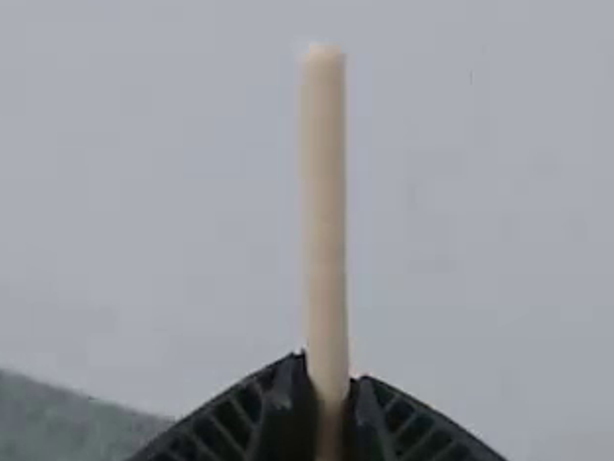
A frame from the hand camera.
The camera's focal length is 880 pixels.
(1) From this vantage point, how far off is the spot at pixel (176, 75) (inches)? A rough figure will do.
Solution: 16 inches.
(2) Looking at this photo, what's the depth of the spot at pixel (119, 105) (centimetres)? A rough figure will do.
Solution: 42 centimetres.
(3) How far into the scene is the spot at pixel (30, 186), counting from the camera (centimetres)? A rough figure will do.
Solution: 48 centimetres.
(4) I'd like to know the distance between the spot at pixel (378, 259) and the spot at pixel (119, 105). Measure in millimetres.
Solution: 142 millimetres.
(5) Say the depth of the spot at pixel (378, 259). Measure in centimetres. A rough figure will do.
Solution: 40 centimetres.
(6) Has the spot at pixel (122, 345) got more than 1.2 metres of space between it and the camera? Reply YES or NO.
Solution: NO.
